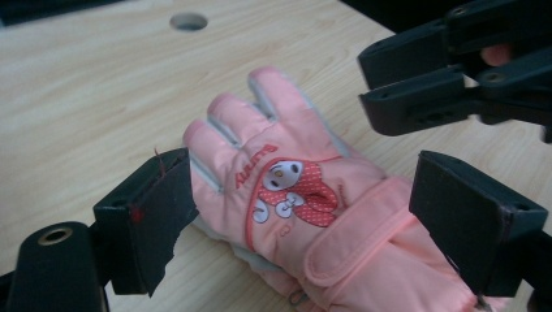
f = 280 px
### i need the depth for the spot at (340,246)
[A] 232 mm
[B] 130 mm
B

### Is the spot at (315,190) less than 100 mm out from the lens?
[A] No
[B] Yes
A

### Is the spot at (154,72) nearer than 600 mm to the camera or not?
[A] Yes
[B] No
A

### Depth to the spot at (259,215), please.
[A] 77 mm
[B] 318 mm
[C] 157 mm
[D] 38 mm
C

